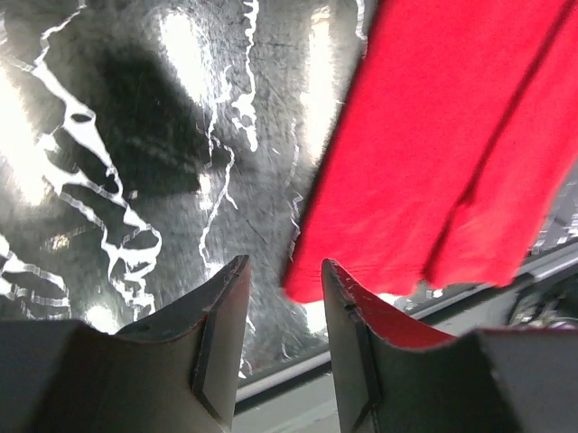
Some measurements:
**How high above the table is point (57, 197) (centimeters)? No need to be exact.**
0

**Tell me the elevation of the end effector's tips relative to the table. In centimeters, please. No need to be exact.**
5

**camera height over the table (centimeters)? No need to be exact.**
15

